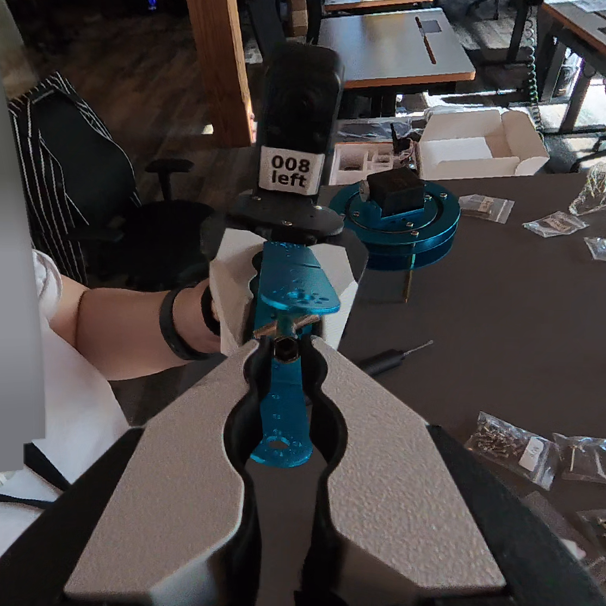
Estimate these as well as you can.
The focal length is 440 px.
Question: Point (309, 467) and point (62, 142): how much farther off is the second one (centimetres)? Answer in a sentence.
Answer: Point (62, 142) sits deeper in the scene than point (309, 467), by 149.8 cm.

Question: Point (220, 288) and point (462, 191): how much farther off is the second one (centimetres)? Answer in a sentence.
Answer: Point (462, 191) sits deeper in the scene than point (220, 288), by 39.7 cm.

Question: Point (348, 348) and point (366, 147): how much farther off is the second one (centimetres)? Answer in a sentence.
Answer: Point (366, 147) sits deeper in the scene than point (348, 348), by 125.0 cm.

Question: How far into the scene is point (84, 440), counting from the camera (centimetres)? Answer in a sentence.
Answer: The camera sees point (84, 440) at a depth of 32.0 cm.

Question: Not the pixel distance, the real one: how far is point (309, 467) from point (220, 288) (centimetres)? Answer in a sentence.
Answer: From point (309, 467) to point (220, 288) it is 17.2 cm.

